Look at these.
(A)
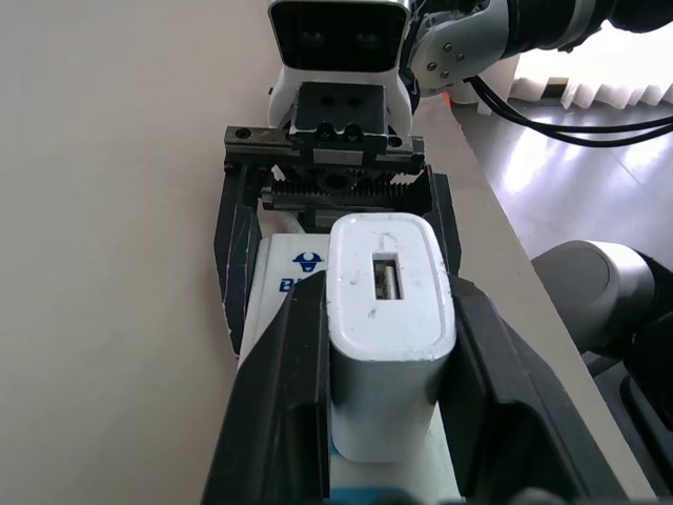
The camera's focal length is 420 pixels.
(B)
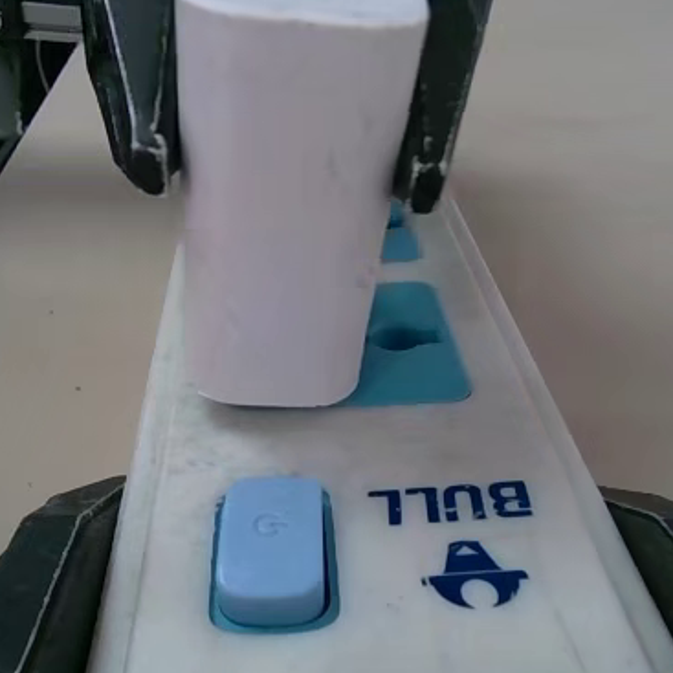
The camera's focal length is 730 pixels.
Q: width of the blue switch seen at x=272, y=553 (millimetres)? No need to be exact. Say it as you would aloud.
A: twelve millimetres
